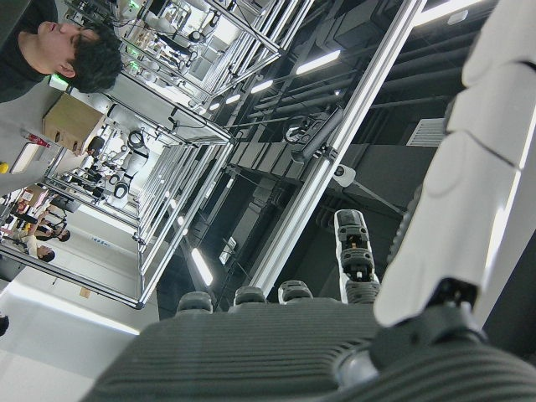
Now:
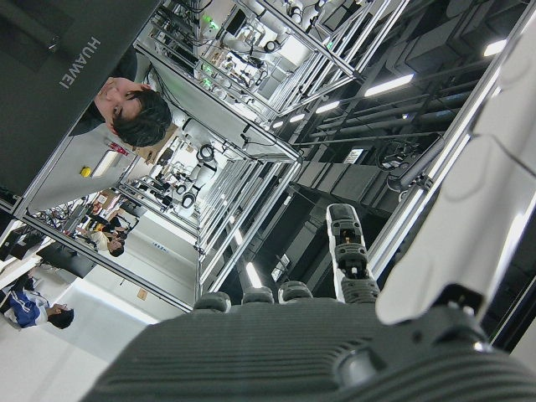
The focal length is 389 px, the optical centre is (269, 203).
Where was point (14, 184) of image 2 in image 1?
out of view
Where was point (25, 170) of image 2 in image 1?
out of view
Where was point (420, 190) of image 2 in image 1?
[327, 161]
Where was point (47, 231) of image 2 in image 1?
out of view
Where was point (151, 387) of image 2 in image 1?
on the gripper
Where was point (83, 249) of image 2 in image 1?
[7, 250]
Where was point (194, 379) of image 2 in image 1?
on the gripper
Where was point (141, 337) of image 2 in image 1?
on the gripper
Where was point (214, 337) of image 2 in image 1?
on the gripper
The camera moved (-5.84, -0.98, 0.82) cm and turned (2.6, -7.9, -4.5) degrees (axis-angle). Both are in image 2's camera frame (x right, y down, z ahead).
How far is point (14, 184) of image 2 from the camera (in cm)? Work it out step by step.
In image 1: out of view, so can't triangulate
Estimated depth ≈ 71.5 cm
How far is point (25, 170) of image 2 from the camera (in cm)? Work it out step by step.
In image 1: out of view, so can't triangulate
Estimated depth ≈ 71.5 cm
